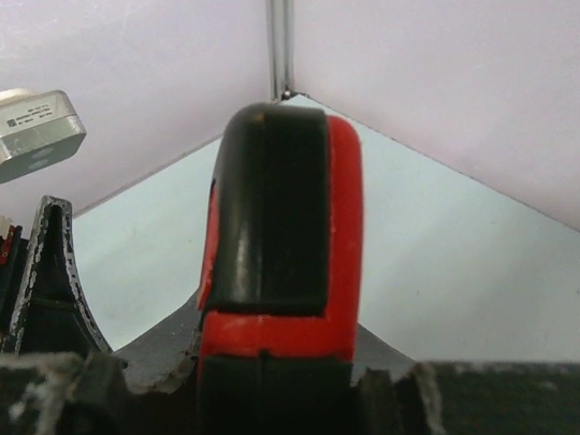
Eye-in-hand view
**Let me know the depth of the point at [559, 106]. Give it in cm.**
That's 53.1 cm.

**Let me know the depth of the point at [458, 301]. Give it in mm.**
503 mm.

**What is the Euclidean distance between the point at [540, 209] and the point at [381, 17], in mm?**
The distance is about 325 mm.

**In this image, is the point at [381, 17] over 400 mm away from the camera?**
yes

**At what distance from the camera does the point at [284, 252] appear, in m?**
Roughly 0.061 m.

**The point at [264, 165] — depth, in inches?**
The point at [264, 165] sits about 2.6 in away.

